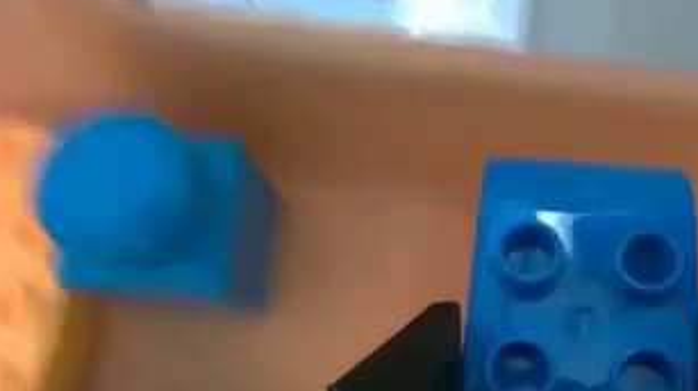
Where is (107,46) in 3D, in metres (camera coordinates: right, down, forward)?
(-0.047, -0.030, 0.162)

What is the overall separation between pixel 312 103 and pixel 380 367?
0.083m

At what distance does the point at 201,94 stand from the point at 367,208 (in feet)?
0.154

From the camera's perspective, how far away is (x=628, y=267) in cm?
9.1

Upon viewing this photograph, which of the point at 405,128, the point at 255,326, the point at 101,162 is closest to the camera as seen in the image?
the point at 101,162

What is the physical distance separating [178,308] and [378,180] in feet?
0.181

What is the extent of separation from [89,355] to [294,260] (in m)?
0.050

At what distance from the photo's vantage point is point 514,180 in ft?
0.330

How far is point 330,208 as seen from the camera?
0.605ft

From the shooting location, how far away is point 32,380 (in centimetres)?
16.6

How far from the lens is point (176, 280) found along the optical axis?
0.149 m

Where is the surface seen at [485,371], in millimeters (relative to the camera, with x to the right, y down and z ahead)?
(17, 22, 90)

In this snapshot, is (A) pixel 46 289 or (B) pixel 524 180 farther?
(A) pixel 46 289

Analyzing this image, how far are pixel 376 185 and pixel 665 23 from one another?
8.9cm

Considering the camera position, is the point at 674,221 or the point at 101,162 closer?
the point at 674,221

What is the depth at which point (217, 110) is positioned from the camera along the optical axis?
165mm

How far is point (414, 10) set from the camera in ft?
0.579

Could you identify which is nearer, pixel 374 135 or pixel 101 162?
pixel 101 162

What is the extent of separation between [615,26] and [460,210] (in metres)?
0.066

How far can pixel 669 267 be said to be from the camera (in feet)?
0.296

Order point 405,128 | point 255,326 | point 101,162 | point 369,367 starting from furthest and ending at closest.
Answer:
1. point 255,326
2. point 405,128
3. point 101,162
4. point 369,367

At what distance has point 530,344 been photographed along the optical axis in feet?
0.293

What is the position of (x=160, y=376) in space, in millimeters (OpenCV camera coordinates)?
(-41, 41, 179)
